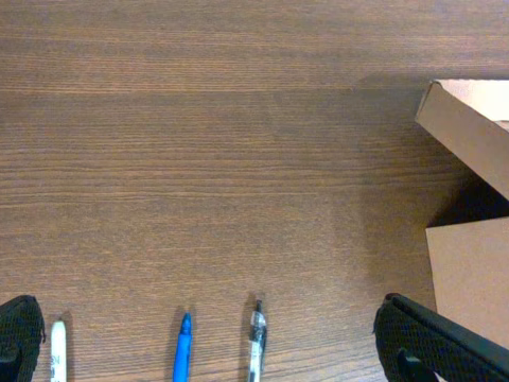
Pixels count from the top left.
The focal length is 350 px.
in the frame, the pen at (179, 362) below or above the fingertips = below
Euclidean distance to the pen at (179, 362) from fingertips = 8 inches
